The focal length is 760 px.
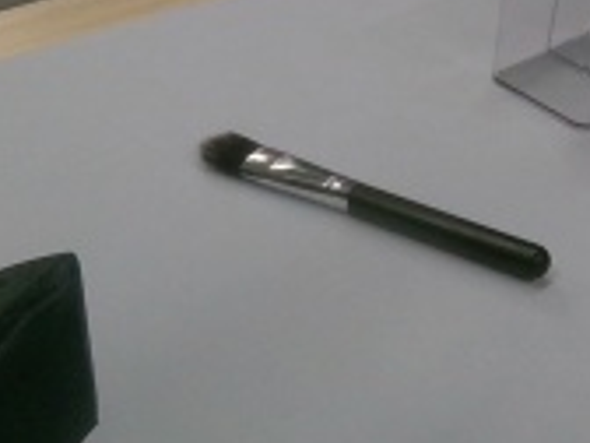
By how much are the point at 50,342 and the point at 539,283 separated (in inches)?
7.72

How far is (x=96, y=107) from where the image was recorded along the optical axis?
1.107 feet

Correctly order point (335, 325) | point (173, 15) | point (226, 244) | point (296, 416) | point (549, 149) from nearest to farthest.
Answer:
point (296, 416)
point (335, 325)
point (226, 244)
point (549, 149)
point (173, 15)

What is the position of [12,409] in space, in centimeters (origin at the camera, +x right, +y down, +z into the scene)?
(-2.7, 1.8, 7.5)

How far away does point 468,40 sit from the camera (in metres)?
0.374

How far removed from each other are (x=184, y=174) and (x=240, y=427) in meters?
0.119

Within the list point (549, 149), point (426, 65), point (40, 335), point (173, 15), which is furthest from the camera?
point (173, 15)

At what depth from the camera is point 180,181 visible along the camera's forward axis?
0.970 ft

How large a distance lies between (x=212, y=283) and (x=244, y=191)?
4.8 centimetres

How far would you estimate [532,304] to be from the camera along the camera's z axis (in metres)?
0.240

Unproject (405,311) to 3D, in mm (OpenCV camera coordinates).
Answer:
(36, 29, 241)

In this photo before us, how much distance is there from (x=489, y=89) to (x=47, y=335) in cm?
29.1

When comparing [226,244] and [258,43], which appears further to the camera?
[258,43]

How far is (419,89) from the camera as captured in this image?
0.341m

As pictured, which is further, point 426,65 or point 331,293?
point 426,65

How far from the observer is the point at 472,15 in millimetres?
396

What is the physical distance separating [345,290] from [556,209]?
0.089m

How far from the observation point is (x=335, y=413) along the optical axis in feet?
0.698

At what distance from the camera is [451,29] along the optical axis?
38.3 cm

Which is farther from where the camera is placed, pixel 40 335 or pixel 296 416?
pixel 296 416

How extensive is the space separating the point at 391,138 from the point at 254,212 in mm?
71

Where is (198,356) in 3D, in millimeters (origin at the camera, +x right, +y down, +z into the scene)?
(-28, 41, 230)

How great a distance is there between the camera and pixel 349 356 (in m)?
0.228
